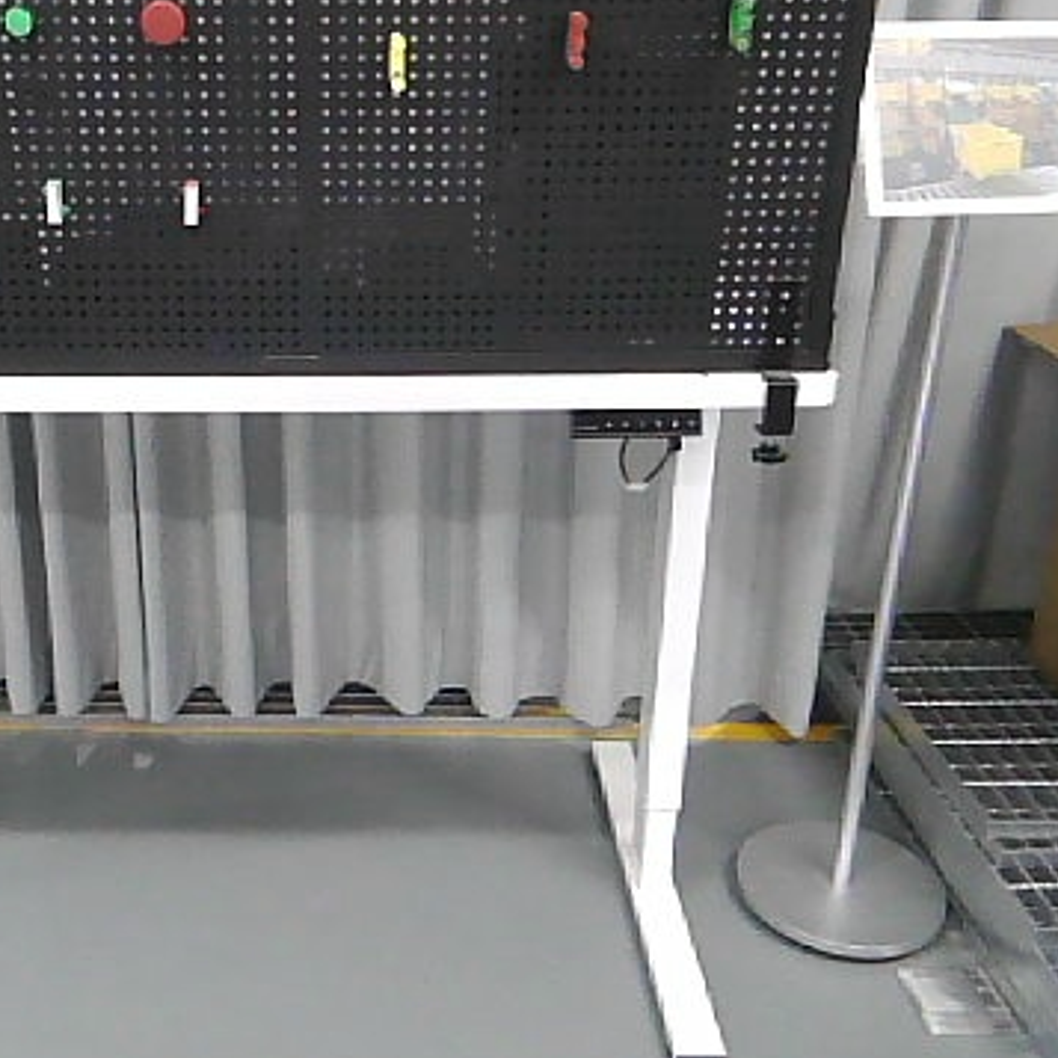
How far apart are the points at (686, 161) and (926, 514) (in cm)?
124.2
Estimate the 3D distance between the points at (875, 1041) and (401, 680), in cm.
87.4
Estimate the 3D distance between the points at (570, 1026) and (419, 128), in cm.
110.4
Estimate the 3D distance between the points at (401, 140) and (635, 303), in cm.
27.0
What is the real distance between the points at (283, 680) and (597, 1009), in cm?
79.0
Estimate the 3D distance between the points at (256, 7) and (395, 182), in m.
0.20
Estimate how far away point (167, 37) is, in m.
1.28
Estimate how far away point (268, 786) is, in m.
2.28
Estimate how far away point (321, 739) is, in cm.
239.1
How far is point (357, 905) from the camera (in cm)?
199.3
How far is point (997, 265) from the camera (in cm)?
218.0
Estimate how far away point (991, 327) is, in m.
2.24
